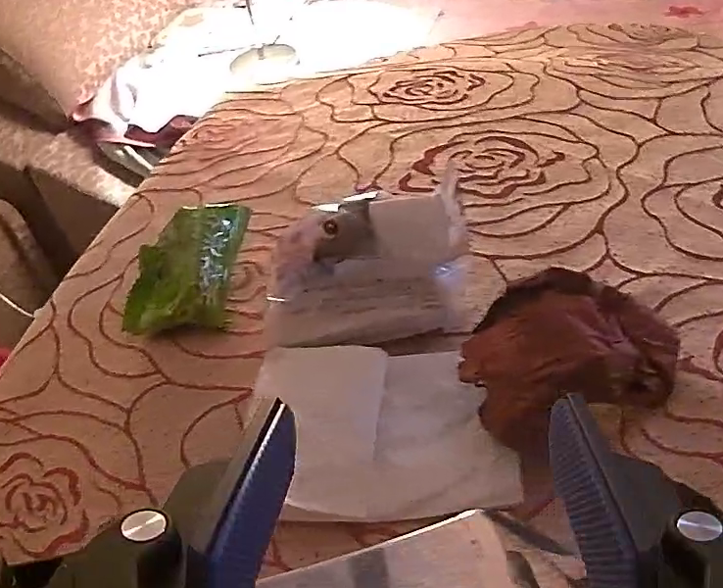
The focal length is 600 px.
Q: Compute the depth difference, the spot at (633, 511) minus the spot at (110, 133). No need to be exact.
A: -840 millimetres
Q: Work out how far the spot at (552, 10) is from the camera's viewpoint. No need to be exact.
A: 814 millimetres
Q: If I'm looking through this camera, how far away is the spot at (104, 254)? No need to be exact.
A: 313 millimetres
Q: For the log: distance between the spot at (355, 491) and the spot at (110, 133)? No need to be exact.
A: 910 millimetres
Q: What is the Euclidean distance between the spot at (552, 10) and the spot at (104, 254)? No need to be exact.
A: 775 millimetres
